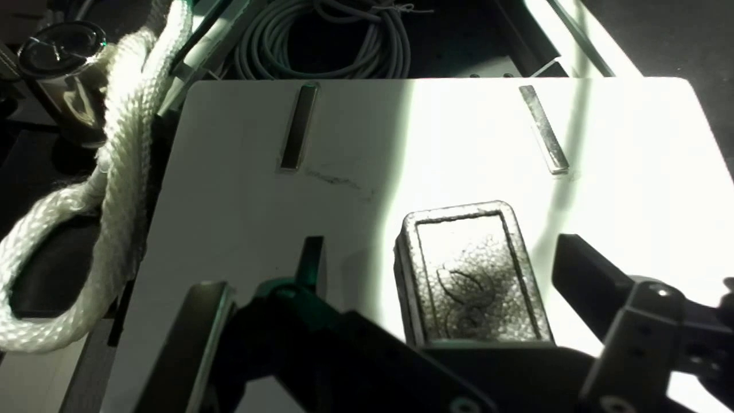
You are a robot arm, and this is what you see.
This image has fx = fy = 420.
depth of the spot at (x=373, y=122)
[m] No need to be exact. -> Its depth is about 0.25m.
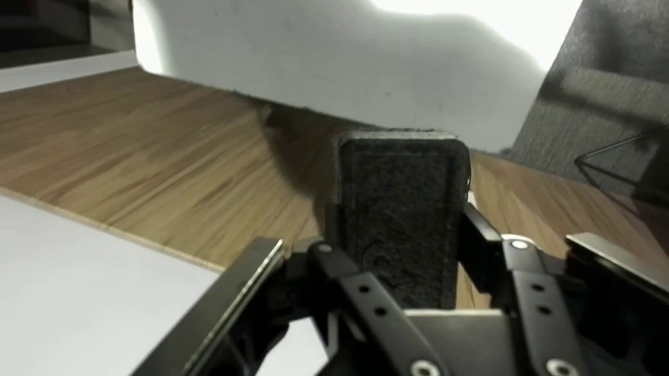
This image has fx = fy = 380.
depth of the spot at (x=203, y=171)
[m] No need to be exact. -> Its depth is about 0.72m.
